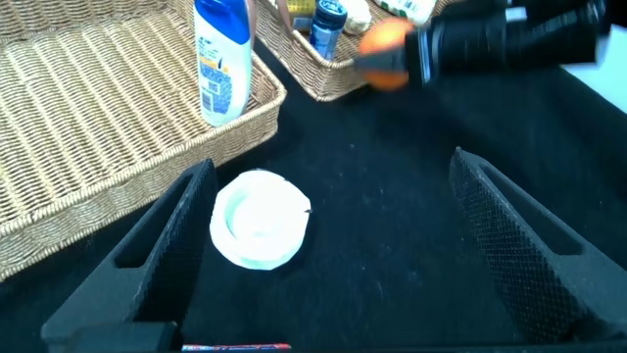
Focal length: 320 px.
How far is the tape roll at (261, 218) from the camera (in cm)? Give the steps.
Real size ≈ 10.4 cm
Edge pixels: (247, 268), (272, 172)
Size in pixels = √((272 - 247)² + (268 - 172)²) = 99 px
Depth = focal length × real size / size in pixels = 320 × 10.4 / 99 = 33.6 cm
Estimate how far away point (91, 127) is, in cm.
36.1
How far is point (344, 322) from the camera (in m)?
0.32
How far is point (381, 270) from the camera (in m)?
0.36
